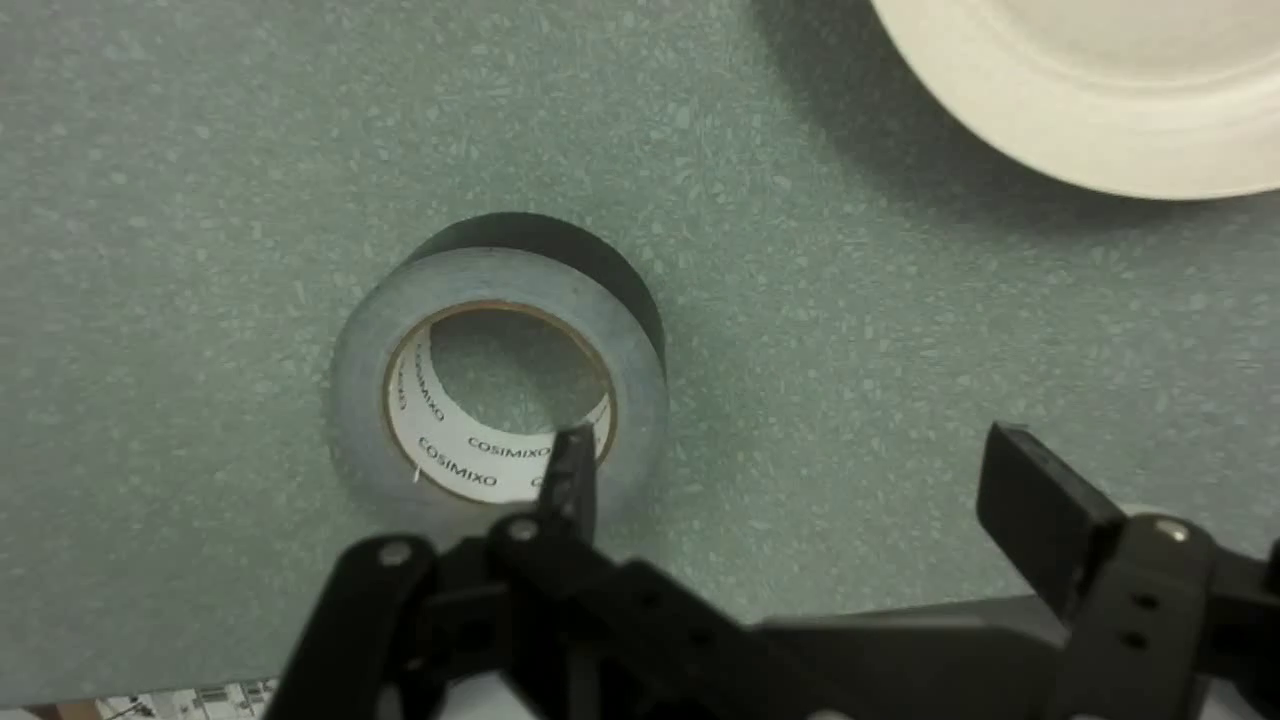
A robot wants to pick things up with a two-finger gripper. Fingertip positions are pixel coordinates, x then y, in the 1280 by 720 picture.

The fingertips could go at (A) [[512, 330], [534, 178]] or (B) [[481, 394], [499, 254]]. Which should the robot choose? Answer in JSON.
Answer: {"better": "A", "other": "too_narrow"}

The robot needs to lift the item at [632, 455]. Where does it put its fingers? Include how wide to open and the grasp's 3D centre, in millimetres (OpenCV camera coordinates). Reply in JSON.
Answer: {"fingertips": [[341, 289], [460, 341]], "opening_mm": 46, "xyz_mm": [-89, -17, 272]}

